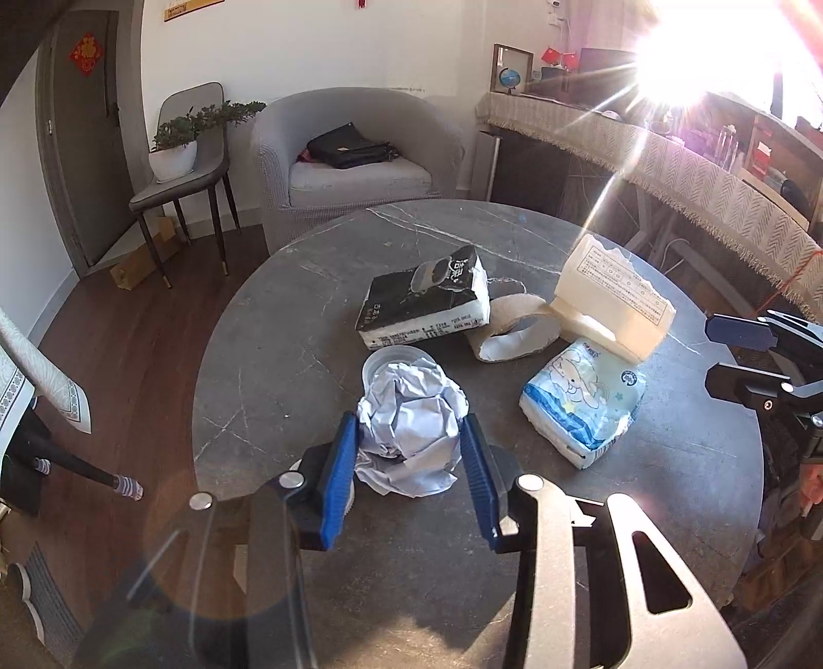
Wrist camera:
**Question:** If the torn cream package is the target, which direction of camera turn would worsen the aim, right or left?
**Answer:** left

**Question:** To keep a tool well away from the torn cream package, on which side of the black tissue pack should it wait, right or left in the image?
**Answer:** left

